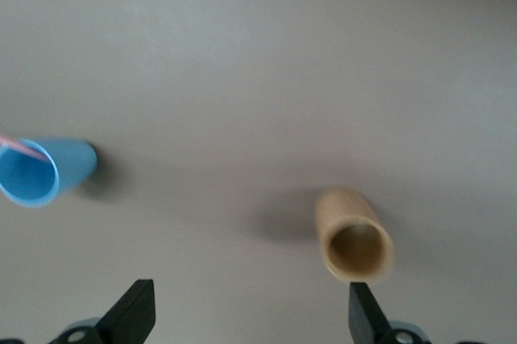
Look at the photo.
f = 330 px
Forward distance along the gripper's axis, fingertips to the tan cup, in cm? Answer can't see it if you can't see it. 31.0
